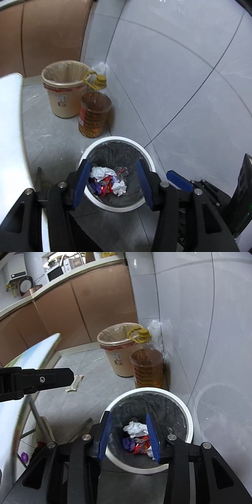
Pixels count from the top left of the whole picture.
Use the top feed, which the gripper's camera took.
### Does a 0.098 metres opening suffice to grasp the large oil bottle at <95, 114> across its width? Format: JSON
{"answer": false}

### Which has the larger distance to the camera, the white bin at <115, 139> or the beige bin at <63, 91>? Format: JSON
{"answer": "beige bin"}

